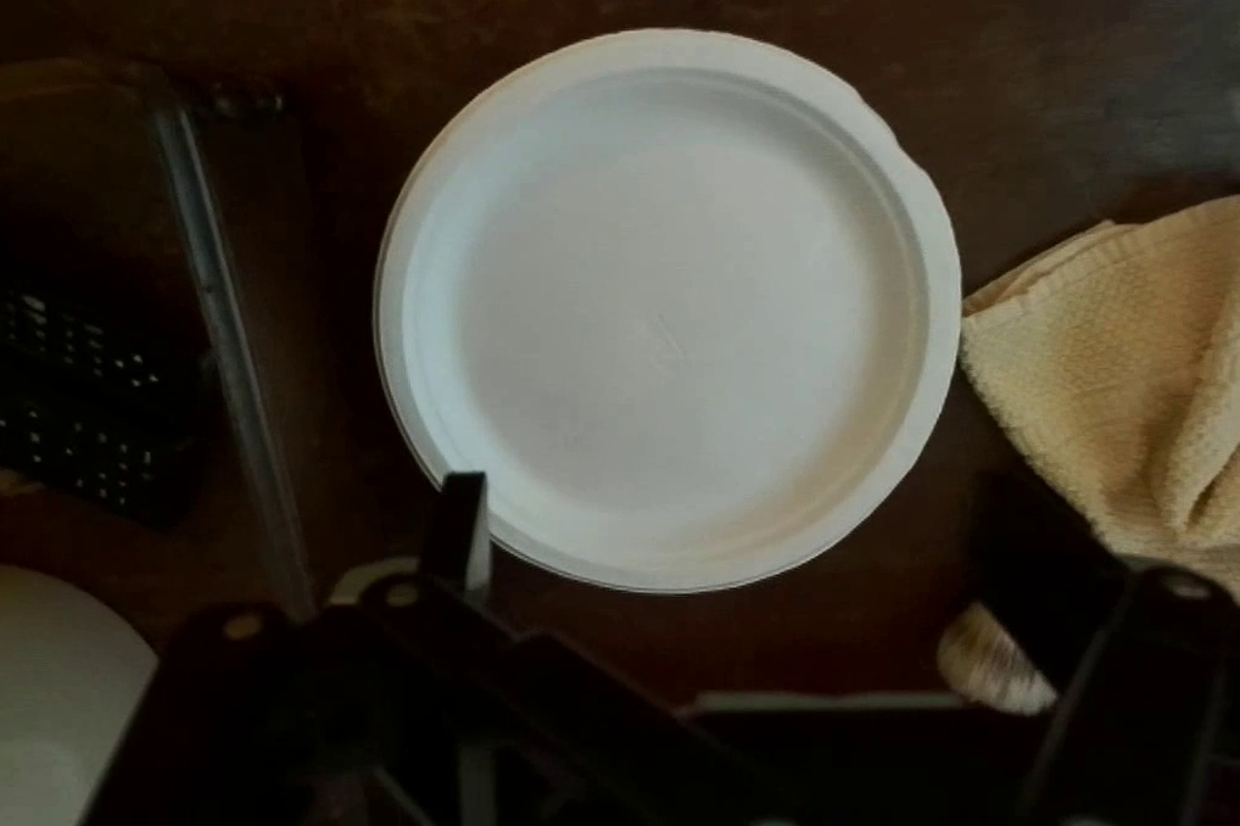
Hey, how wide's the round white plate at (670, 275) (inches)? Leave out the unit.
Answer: 10.0
